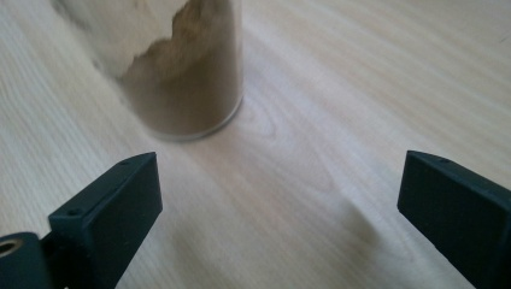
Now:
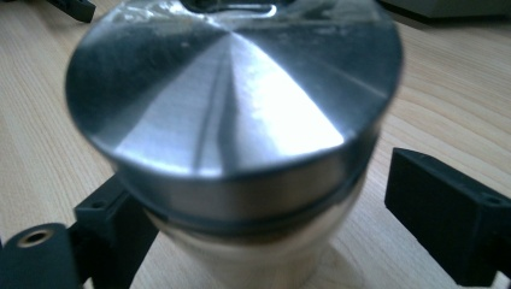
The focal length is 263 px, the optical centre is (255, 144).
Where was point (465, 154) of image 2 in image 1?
[396, 78]
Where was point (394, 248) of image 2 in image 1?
[321, 145]
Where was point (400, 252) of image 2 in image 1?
[325, 148]
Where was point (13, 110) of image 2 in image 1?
out of view
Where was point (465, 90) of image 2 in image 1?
[410, 26]
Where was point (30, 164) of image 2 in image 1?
out of view
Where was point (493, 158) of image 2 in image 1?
[418, 82]
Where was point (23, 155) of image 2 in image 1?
out of view
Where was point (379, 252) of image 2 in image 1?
[307, 148]
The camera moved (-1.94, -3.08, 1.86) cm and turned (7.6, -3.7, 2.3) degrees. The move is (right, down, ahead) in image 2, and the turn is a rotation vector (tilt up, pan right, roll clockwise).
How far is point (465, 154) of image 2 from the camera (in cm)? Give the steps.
Match in image 1: (396, 78)
Lens distortion: small
With the camera's turn undone = (396, 78) rotated by (-7.6, 3.7, -2.3) degrees = (412, 106)
Shift in x = 412 − 465 = -53 px
Pixels from centre = 412 − 255 = 157 px
Depth = (focal length × move right − pixels from centre × move ahead) ÷ shift = (263 × (-1.94) − 157 × 1.86) ÷ (-53) = (-510.22 − 292.02) ÷ (-53) = -802.24 ÷ (-53) = 15.1 cm
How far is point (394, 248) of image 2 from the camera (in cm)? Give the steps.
Match in image 1: (321, 145)
Lens distortion: small
With the camera's turn undone = (321, 145) rotated by (-7.6, 3.7, -2.3) degrees = (341, 177)
Shift in y = 177 − 248 = -71 px
Pixels from centre = 177 − 144 = 33 px
Depth = (focal length × move down − pixels from centre × move ahead) ÷ shift = (263 × (-3.08) − 33 × 1.86) ÷ (-71) = (-810.04 − 61.38) ÷ (-71) = -871.42 ÷ (-71) = 12.3 cm
